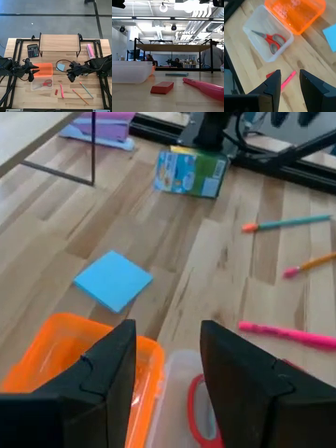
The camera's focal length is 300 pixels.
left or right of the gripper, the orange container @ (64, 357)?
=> left
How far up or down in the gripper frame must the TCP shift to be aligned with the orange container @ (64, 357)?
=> 13.7 cm down
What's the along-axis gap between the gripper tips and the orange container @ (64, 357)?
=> approx. 19.1 cm
